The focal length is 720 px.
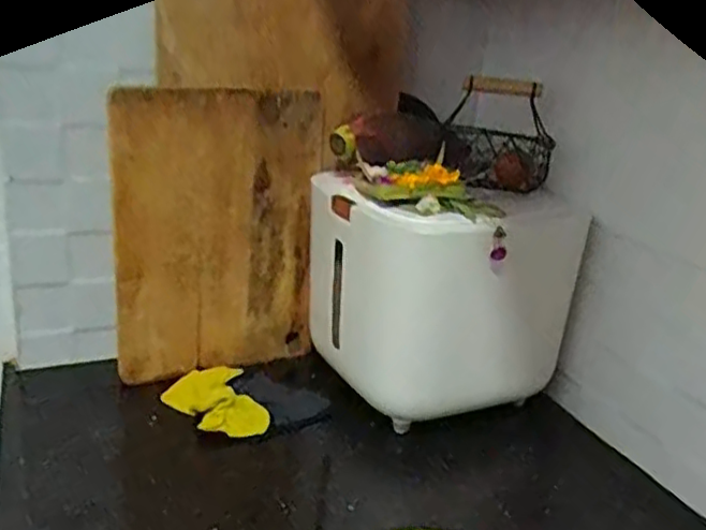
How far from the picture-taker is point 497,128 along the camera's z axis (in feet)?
2.779

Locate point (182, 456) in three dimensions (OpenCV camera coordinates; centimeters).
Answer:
(-17.5, 19.8, 73.9)

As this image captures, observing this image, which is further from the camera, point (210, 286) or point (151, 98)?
point (210, 286)

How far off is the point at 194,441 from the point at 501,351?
34.6 cm

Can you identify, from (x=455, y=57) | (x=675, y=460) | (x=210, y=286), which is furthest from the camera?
(x=455, y=57)

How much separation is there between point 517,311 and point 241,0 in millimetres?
473

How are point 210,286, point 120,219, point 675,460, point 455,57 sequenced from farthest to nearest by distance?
point 455,57
point 210,286
point 120,219
point 675,460

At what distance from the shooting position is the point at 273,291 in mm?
927

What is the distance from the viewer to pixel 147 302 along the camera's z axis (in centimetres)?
87.8

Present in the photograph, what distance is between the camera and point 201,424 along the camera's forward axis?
77.3 cm

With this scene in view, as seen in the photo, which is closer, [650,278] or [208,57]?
[650,278]

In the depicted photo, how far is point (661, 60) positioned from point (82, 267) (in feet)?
2.399

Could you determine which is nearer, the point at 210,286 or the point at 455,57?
the point at 210,286

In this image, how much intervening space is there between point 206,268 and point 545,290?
0.438 metres

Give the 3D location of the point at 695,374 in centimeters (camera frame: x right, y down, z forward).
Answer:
(36.6, 11.8, 76.6)

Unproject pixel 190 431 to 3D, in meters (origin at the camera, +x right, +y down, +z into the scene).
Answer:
(-0.174, 0.178, 0.767)

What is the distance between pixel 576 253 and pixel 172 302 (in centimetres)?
48.7

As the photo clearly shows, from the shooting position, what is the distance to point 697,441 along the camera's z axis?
728 mm

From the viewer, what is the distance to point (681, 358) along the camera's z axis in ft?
2.532

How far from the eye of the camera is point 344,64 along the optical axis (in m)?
0.913

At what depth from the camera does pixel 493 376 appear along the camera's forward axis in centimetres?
80.2

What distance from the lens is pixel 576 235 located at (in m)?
0.806

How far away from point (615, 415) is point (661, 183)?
0.851 feet
